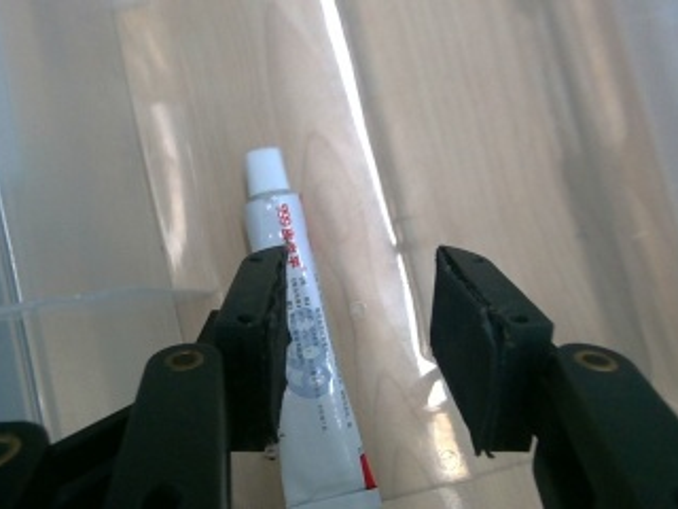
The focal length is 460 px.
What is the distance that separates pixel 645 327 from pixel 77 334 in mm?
223

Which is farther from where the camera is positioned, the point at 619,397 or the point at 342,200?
the point at 342,200

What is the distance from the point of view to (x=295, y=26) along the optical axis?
0.619ft

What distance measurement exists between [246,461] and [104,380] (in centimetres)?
6.2

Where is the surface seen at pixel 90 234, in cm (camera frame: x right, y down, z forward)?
(-9.7, -0.8, 17.6)

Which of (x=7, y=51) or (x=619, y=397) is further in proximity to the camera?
(x=7, y=51)

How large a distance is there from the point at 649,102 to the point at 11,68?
10.32 inches

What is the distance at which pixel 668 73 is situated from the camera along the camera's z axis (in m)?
0.197

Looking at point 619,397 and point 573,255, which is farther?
point 573,255

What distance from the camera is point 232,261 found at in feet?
0.586

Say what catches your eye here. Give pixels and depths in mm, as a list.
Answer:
- white cap (268, 172): 168 mm

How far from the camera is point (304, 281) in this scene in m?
0.149

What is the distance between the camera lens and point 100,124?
180mm

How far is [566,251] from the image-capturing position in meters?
0.188

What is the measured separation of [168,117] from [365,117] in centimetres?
7.9

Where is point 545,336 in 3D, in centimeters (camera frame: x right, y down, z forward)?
(3.1, 1.2, 7.1)

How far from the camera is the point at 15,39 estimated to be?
180 millimetres

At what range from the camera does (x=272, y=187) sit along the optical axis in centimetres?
16.6
